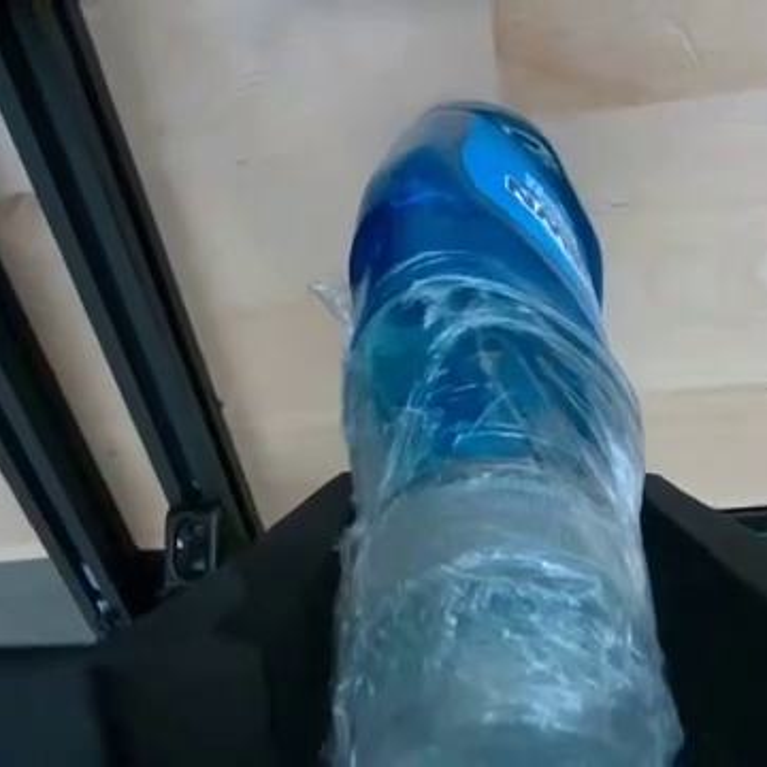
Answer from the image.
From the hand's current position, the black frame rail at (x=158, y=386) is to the left.
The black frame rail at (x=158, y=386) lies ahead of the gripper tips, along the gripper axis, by 0.108 m.
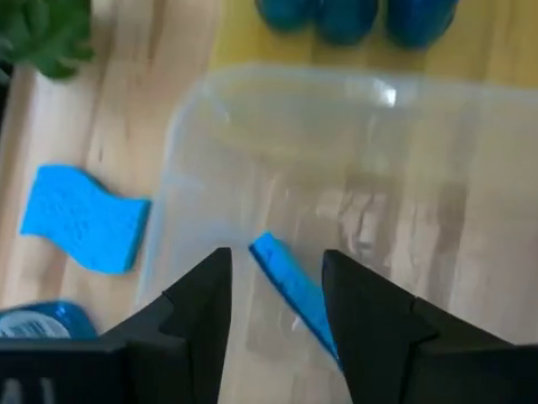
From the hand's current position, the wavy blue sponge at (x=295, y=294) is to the right.
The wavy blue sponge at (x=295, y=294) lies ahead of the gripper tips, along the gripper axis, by 0.082 m.
